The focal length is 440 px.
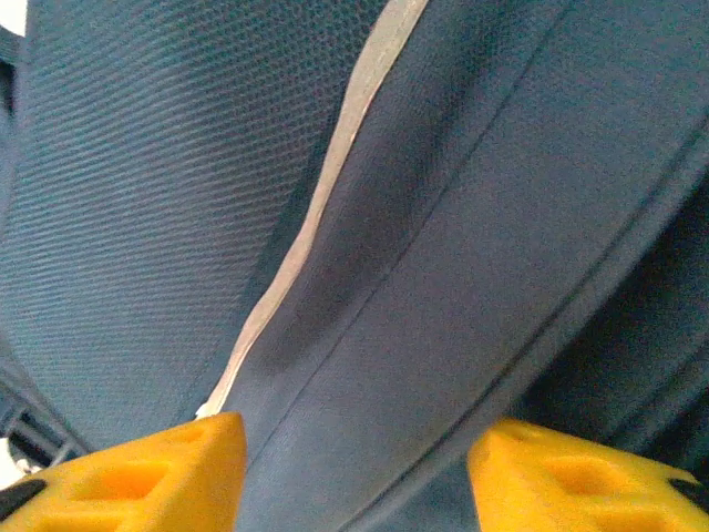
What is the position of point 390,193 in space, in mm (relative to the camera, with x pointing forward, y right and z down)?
(90, 7, -16)

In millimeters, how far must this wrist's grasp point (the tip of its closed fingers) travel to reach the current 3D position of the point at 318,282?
35

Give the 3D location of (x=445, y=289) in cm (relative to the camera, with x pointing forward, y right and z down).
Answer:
(8.6, 1.8, 0.4)

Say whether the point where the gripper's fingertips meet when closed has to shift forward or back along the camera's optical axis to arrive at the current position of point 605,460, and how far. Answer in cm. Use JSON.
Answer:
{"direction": "back", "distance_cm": 2.4}

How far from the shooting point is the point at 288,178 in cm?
10.2

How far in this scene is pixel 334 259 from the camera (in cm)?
10.0

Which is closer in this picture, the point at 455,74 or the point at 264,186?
the point at 455,74

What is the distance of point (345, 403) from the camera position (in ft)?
0.337

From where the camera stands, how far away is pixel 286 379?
114mm

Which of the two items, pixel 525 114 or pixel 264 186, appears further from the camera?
pixel 264 186

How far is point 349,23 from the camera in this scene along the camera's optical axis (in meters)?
0.086

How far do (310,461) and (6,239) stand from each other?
129mm

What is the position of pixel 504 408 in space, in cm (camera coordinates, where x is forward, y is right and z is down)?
(8.5, 2.9, 2.7)

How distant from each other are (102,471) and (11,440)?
18.5cm

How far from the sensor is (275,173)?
103mm

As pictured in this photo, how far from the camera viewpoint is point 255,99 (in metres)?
0.099

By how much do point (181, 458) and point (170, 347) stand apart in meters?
0.072

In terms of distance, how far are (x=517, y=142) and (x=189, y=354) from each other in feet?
0.358

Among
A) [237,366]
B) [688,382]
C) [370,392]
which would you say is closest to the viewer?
[688,382]

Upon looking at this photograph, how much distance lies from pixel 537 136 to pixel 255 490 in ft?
0.396

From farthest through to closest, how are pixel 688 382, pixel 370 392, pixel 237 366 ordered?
pixel 237 366 > pixel 370 392 > pixel 688 382

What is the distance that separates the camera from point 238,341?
0.404 ft

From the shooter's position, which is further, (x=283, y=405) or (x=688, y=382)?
(x=283, y=405)

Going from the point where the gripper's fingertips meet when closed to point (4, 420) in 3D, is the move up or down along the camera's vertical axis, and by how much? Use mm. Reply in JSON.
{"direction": "down", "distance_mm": 33}

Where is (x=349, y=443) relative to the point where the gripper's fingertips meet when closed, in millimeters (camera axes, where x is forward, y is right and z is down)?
(11, -2, 6)

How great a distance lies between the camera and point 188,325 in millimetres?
129
